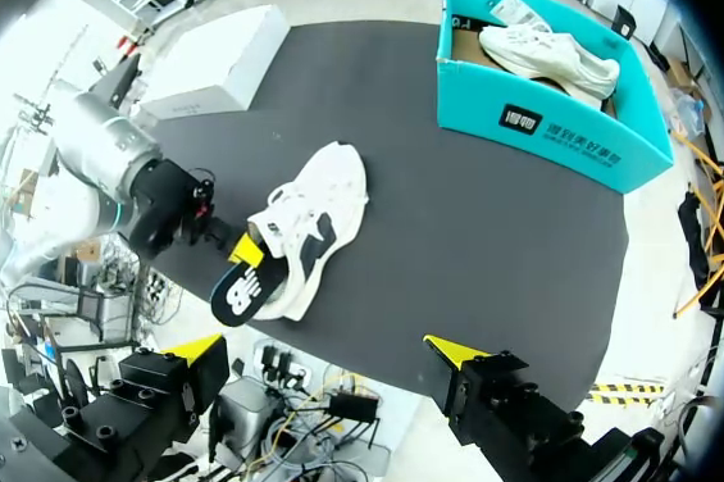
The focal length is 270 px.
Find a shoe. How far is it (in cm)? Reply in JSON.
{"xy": [324, 192], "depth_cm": 35.9}
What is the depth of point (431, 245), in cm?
37.4
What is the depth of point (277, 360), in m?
1.08
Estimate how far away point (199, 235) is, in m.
0.32
